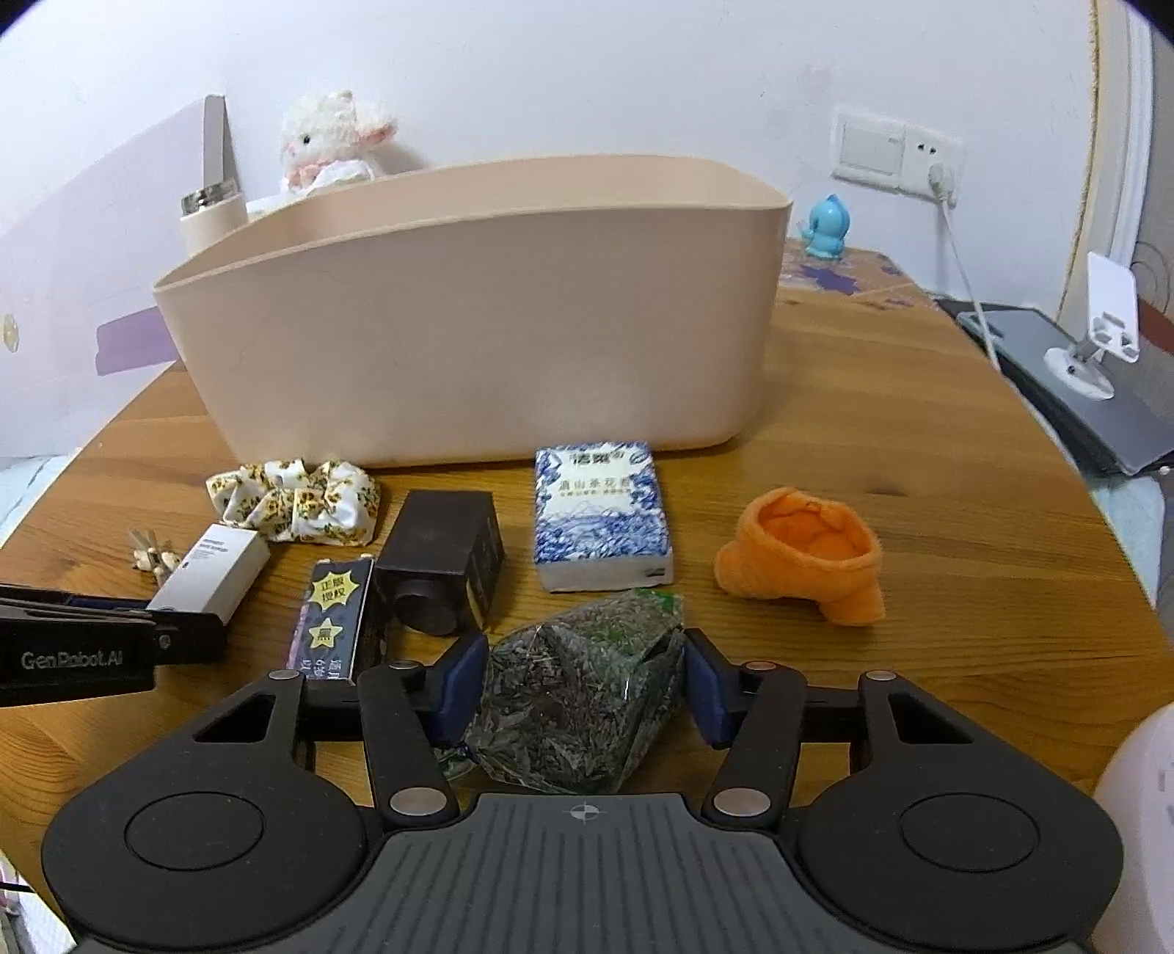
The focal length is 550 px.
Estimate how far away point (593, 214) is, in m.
0.162
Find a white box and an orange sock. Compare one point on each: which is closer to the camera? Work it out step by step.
White box: pixel (601, 528), depth ≈ 19.0 cm
Orange sock: pixel (784, 561), depth ≈ 16.8 cm
Comparison: 16.8 < 19.0
Closer: orange sock
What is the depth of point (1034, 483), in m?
0.233
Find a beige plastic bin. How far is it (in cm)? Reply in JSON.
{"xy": [491, 310], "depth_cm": 18.7}
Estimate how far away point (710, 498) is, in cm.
23.3
